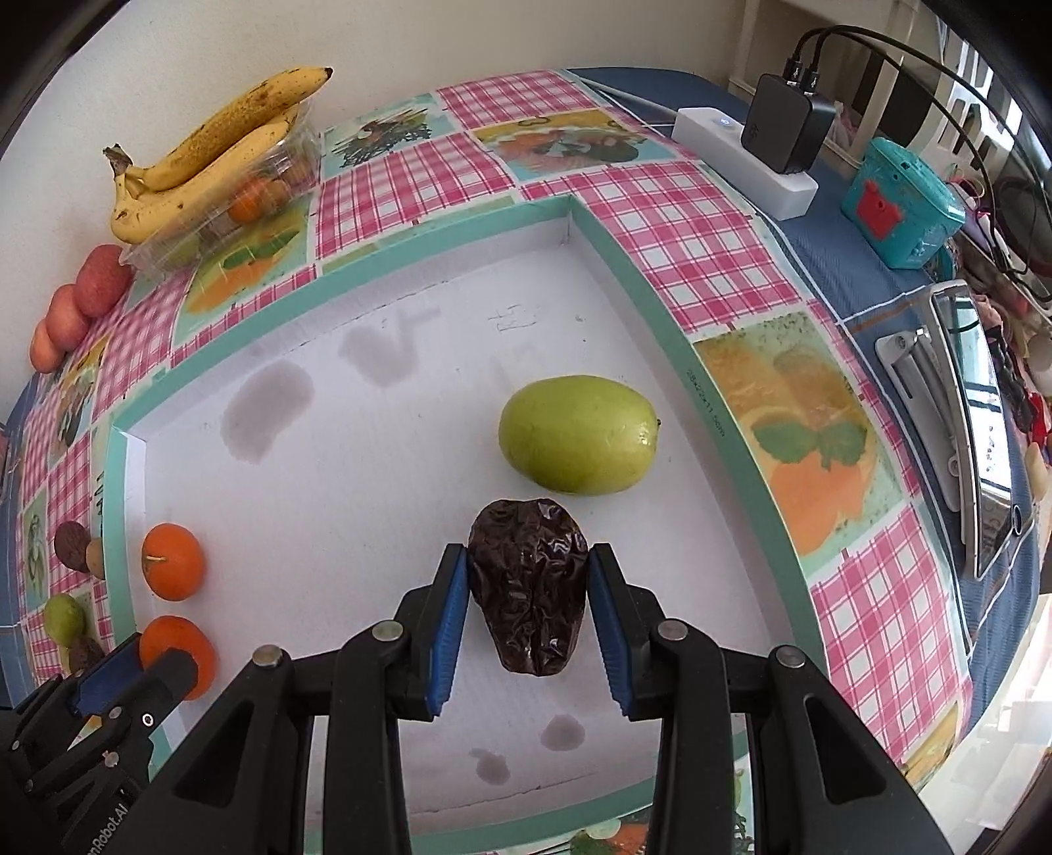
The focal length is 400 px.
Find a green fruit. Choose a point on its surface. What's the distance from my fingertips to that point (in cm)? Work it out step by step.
Where the fingertips would meet: at (527, 563), depth: about 12.9 cm
Green fruit: at (582, 435), depth: about 11.3 cm
Forward = object depth - fingertip depth = 11.3 - 12.9 = -1.6 cm
Right of the fingertips: about 1.5 cm
Down from the fingertips: about -4.1 cm
Distance = sqrt(forward^2 + right^2 + down^2) = sqrt((-1.6)^2 + 1.5^2 + (-4.1)^2) = 4.6 cm
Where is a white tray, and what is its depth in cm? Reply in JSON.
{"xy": [392, 381], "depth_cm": 16.3}
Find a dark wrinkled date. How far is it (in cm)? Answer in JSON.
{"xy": [527, 550], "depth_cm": 10.6}
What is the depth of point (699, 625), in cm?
12.5
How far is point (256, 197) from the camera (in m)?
0.200
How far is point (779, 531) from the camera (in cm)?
10.9
